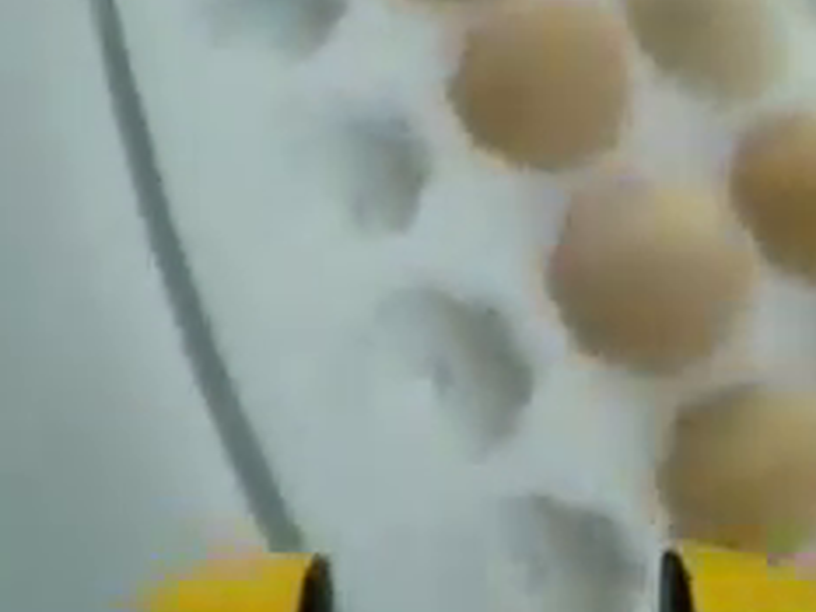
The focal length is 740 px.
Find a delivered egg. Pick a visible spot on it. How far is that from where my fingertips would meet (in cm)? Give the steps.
Where the fingertips would meet: pixel (556, 511), depth ≈ 12.8 cm
Delivered egg: pixel (653, 260), depth ≈ 15.0 cm
Forward = object depth − fingertip depth = 15.0 − 12.8 = 2.2 cm
Right of the fingertips ≈ 2.1 cm
Down from the fingertips ≈ -4.5 cm
Total distance = √(forward² + right² + down²) = √(2.2² + 2.1² + (-4.5)²) = 5.4 cm
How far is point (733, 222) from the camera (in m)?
0.162
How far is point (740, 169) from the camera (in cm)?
16.8
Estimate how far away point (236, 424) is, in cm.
16.7
